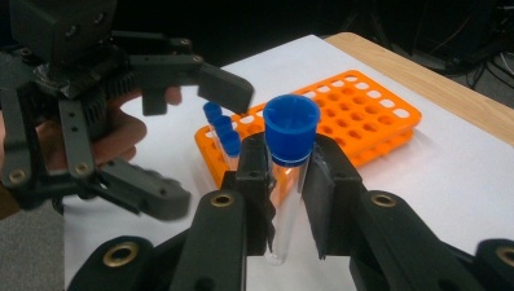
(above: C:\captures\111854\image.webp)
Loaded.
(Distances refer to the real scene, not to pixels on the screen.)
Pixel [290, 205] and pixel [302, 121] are 3cm apart.
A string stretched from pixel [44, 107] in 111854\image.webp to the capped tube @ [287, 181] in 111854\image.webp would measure 16cm.
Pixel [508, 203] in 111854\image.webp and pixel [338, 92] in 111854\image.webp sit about 21cm from each other.
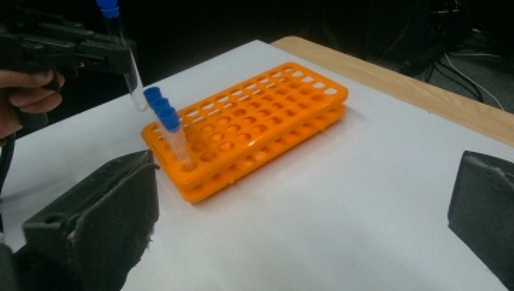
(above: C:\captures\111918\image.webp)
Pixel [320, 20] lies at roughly 161cm from the camera.
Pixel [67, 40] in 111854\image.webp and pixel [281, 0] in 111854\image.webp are 114cm apart.
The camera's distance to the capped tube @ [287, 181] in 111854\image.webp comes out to 8cm.
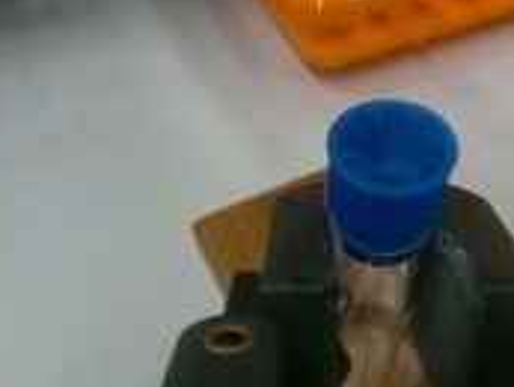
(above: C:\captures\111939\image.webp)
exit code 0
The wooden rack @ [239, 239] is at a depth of 14cm.
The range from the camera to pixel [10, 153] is 30cm.
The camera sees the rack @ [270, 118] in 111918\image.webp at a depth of 37cm.
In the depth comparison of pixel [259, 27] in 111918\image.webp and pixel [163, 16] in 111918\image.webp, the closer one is pixel [163, 16] in 111918\image.webp.
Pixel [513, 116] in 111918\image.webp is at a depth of 41cm.
